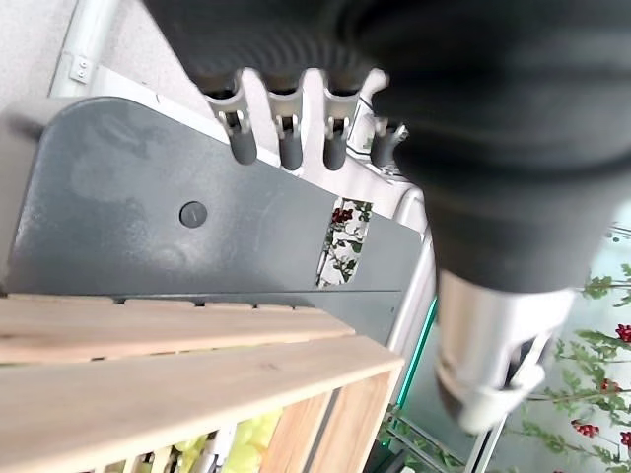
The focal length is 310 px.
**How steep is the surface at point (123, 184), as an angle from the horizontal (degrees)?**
0

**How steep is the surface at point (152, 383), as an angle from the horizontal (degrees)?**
88

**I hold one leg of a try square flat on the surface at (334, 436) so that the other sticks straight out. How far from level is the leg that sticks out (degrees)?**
1

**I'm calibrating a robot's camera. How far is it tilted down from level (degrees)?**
38

